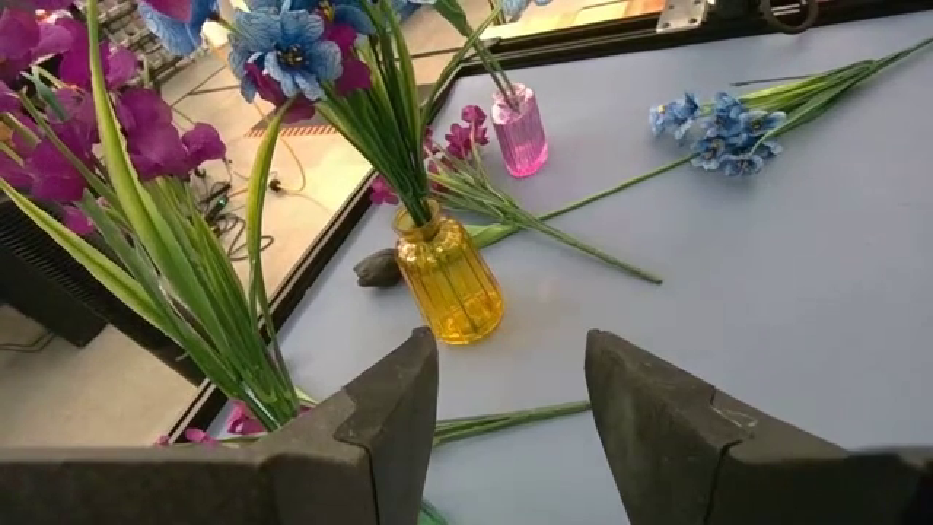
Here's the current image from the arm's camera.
Grasp planning: width of the yellow vase at x=448, y=277? Answer in a sentence.

Side to side, the width of the yellow vase at x=448, y=277 is about 2.2 in.

Quick one: depth of the yellow vase at x=448, y=277? Answer in a sentence.

In camera coordinates, the yellow vase at x=448, y=277 has a depth of 13.1 in.

